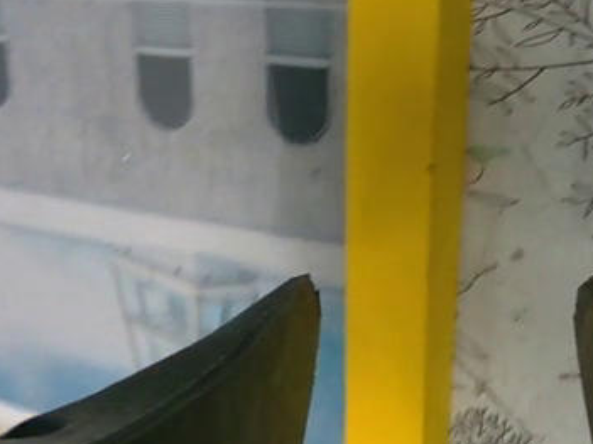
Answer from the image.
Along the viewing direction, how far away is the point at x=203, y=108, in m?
0.191 m
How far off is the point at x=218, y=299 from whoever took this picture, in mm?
197 mm
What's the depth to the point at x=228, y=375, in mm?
97 mm
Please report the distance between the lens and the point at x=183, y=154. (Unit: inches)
7.9 in
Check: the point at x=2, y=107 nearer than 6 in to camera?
nope
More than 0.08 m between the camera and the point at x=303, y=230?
yep
